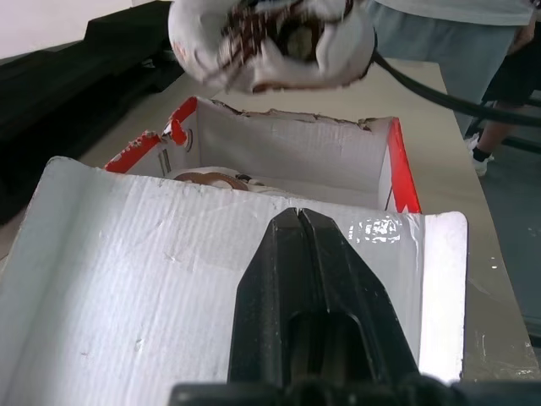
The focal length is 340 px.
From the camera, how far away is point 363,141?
0.27m

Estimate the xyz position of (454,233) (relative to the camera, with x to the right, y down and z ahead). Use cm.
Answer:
(7.1, 1.1, 12.8)

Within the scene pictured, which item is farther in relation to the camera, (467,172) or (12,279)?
(467,172)

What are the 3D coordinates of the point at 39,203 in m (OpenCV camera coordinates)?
(-0.103, -0.001, 0.146)

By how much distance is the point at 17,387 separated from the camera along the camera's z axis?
12.0cm

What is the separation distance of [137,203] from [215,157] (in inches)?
6.26

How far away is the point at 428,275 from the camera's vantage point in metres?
0.13

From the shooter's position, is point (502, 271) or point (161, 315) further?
point (502, 271)

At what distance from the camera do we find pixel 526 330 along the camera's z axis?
209mm

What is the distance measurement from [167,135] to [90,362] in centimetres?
16.8

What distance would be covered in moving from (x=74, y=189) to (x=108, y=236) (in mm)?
32

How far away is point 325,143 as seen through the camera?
27.8 cm

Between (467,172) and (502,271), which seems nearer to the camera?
(502,271)

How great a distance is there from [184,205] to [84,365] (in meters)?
0.07

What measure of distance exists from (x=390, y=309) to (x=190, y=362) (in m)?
0.08

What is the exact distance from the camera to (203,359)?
11.6cm

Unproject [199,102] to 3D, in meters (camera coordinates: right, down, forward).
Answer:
(-0.060, -0.088, 0.282)

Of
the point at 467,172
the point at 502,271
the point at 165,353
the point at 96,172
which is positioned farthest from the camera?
the point at 467,172

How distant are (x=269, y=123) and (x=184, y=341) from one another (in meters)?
0.20

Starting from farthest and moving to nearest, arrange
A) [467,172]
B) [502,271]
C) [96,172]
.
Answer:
[467,172] → [502,271] → [96,172]

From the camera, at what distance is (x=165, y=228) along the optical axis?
0.477 ft

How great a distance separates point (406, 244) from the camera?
5.47 inches

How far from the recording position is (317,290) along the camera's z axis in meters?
0.06
